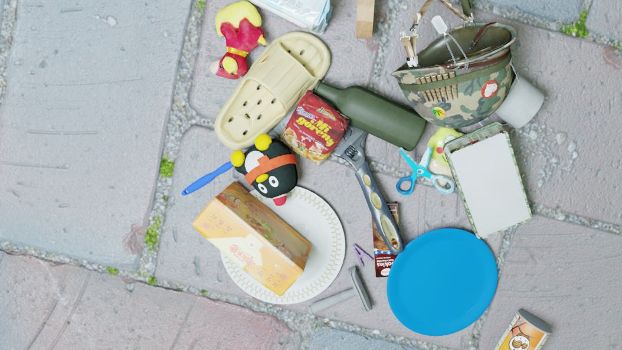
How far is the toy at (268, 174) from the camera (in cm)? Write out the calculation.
Endpoints: (231, 154), (285, 201)
Physical span: about 13.0 cm
Span in pixels = sqrt((285 - 231)^2 + (201 - 154)^2) = 72 px
Focal length: about 540 px
Distance = focal length * physical span / span in pixels = 540 * 13.0 / 72 = 97.5 cm
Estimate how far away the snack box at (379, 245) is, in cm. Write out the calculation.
Endpoints: (388, 202), (380, 277)
Physical span: about 14.5 cm
Span in pixels = sqrt((388 - 380)^2 + (277 - 202)^2) = 75 px
Distance = focal length * physical span / span in pixels = 540 * 14.5 / 75 = 104.4 cm
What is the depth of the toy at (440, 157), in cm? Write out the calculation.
Endpoints: (447, 127), (436, 174)
Physical span: about 8.9 cm
Span in pixels = sqrt((447 - 436)^2 + (174 - 127)^2) = 48 px
Distance = focal length * physical span / span in pixels = 540 * 8.9 / 48 = 100.1 cm
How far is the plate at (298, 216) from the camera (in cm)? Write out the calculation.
Endpoints: (220, 252), (345, 252)
Physical span: about 24.4 cm
Span in pixels = 345 - 220 = 125 px
Distance = focal length * physical span / span in pixels = 540 * 24.4 / 125 = 105.4 cm
